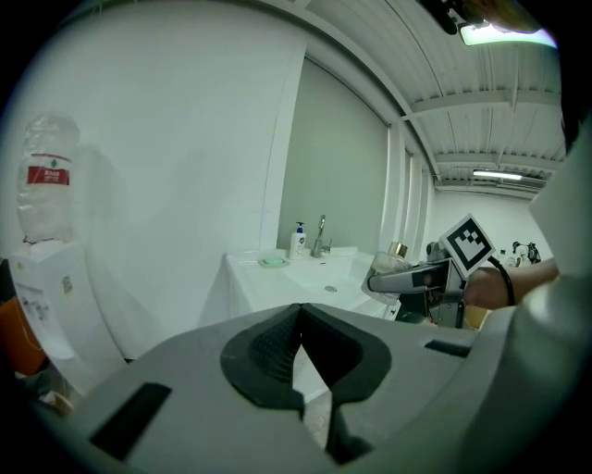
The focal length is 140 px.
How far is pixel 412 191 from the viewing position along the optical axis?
7.378ft

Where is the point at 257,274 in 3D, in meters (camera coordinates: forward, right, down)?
(0.548, -0.162, 0.155)

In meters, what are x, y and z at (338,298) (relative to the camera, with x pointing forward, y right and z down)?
(0.678, 0.212, 0.323)

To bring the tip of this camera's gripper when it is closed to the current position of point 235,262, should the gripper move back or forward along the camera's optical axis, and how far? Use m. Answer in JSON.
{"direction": "forward", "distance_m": 0.457}

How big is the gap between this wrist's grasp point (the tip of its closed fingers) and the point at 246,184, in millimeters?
646

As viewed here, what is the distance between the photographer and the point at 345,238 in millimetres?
1305

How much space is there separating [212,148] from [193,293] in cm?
68.4

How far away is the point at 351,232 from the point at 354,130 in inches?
42.56

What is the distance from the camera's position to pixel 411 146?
1.940 m

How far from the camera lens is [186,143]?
1.460 ft

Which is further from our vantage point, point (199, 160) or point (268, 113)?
point (268, 113)

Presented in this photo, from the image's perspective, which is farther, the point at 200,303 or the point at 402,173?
the point at 402,173

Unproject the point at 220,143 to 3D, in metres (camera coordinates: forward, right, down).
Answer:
(0.523, -0.350, -0.424)

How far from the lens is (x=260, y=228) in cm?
69.6

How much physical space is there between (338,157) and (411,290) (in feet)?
4.015

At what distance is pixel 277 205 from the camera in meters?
0.724

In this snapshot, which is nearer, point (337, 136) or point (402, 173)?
point (337, 136)

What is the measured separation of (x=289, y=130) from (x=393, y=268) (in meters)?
0.834

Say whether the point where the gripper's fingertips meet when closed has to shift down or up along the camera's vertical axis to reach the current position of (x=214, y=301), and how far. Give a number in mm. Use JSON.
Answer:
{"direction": "down", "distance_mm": 280}

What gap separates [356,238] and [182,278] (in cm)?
147.9

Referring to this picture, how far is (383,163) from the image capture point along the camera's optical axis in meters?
1.591

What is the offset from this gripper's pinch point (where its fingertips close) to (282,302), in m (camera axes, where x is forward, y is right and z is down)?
(0.281, -0.052, 0.142)

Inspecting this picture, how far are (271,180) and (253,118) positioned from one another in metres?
0.340

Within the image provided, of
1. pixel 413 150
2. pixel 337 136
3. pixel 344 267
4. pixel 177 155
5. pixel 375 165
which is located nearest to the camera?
pixel 177 155

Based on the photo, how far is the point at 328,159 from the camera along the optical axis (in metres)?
1.038

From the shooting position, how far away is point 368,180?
55.69 inches

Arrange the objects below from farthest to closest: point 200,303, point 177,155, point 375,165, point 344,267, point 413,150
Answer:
point 413,150
point 375,165
point 344,267
point 200,303
point 177,155
